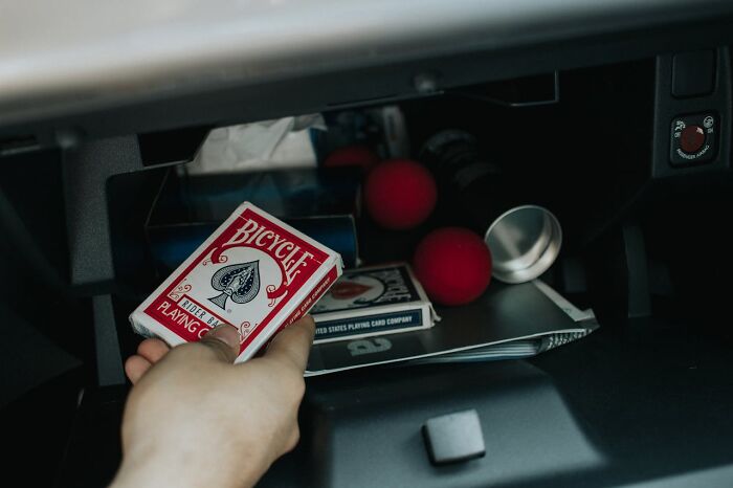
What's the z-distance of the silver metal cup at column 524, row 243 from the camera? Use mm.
674

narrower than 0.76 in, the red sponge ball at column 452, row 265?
no

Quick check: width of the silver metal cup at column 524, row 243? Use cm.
5.2

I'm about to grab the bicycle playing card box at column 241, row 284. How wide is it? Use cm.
6.4

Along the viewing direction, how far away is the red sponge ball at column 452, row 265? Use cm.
62.9

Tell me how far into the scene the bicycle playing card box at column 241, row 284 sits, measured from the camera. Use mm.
580

